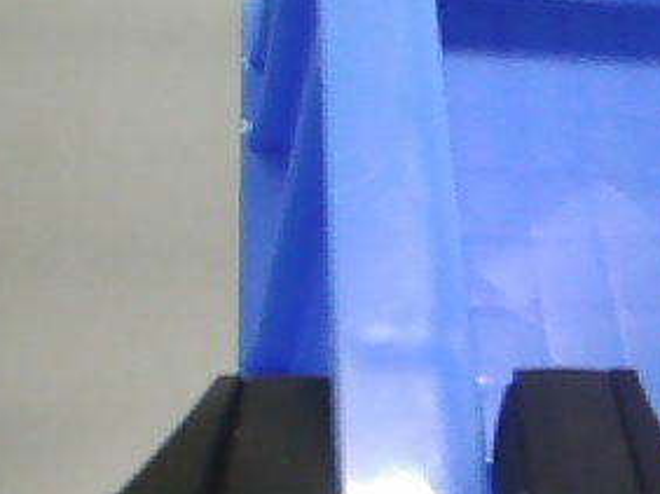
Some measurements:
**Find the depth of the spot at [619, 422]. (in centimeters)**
10.2 cm

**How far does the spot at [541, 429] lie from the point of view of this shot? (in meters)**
0.102 m

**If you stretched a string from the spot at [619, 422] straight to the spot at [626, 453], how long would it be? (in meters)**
0.004 m

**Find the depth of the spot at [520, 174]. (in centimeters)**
34.5 cm

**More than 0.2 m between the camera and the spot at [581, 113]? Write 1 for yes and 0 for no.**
1

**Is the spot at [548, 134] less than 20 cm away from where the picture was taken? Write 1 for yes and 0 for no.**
0

